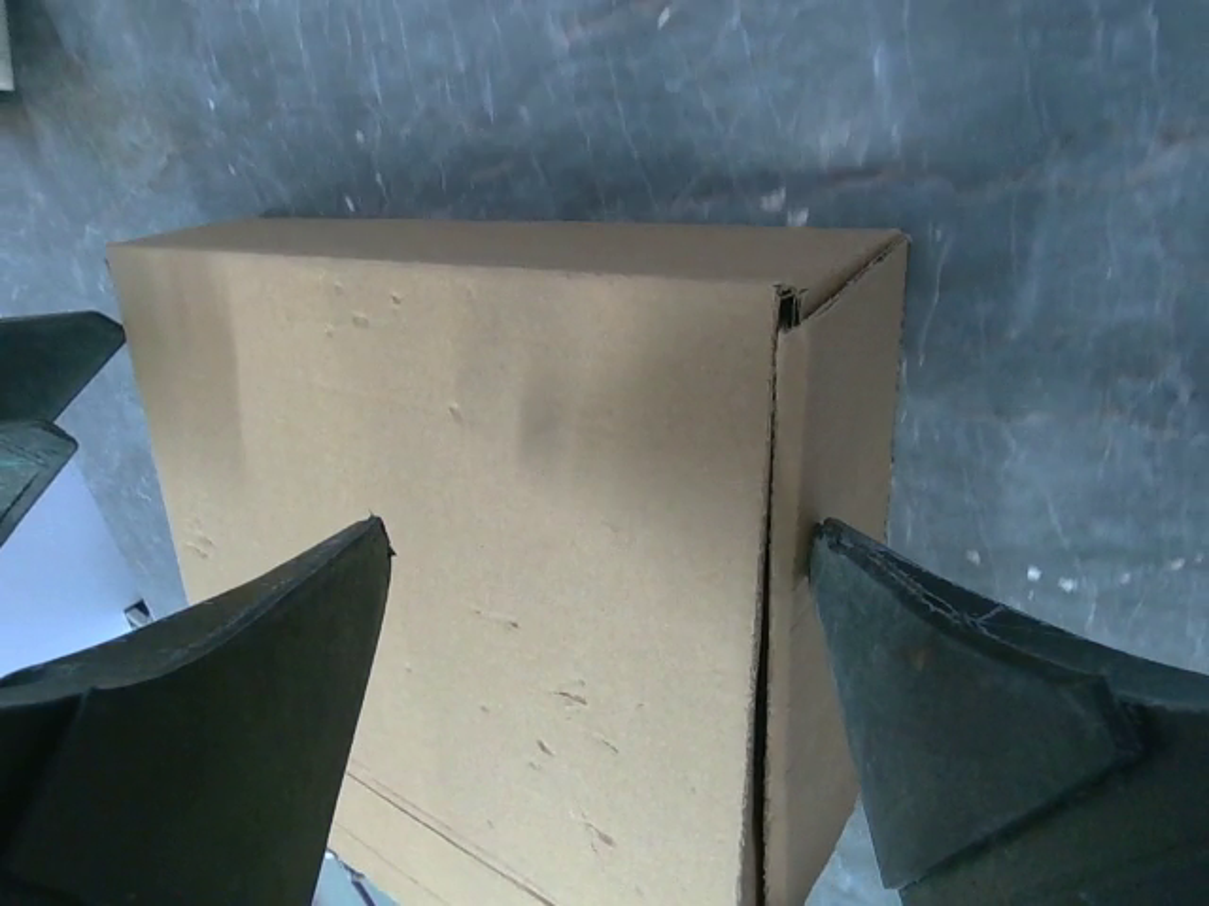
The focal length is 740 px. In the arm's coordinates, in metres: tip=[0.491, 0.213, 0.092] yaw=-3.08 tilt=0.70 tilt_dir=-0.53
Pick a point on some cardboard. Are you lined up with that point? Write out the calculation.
Cardboard: pixel (597, 425)
Spot straight below the gripper: (608, 527)
Gap right in the picture ≈ -0.005 m
Gap up in the picture ≈ 0.021 m
Picture right, in the arm's axes = (cos(yaw), sin(yaw)) = (cos(-3.08), sin(-3.08)) = (-0.998, -0.062)
Picture up, in the arm's axes = (-sin(yaw), cos(yaw)) = (0.062, -0.998)
Move = gap right · picture right + gap up · picture up = -0.005 · (-0.998, -0.062) + 0.021 · (0.062, -0.998) = (0.006, -0.021) m
Target = tip + move = (0.491, 0.213) + (0.006, -0.021) = (0.497, 0.192) m
Distance to move = √(0.006² + (-0.021)²) = 0.022 m
Lined up (within 0.02 m)? 0.022 ≥ 0.02, so no
